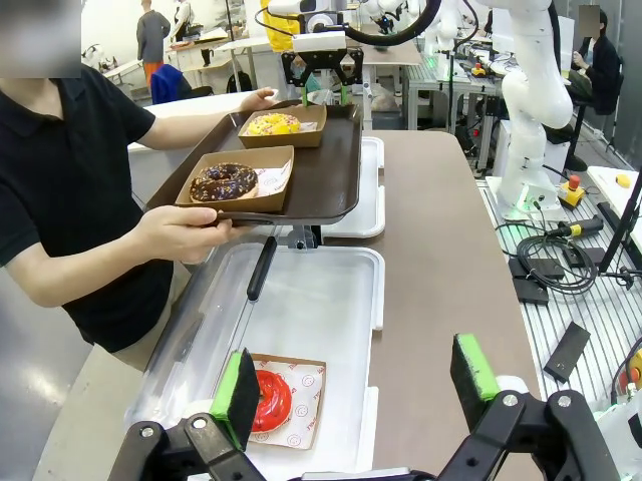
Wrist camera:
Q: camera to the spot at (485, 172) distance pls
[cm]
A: 247.0
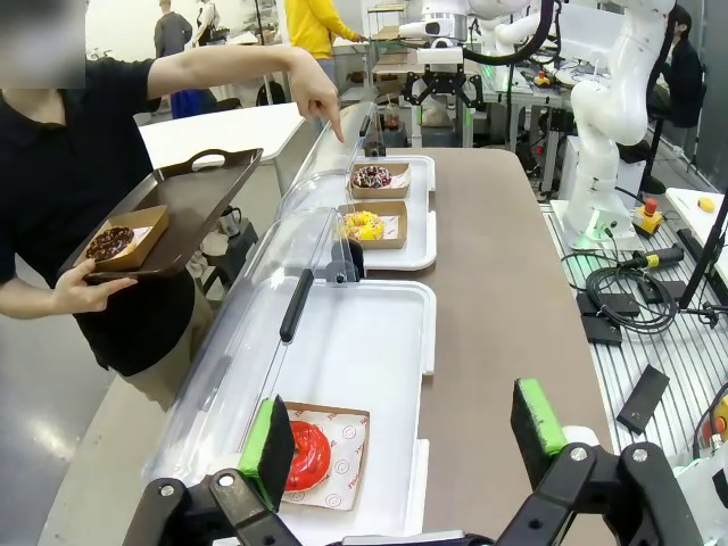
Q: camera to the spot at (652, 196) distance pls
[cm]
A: 242.6
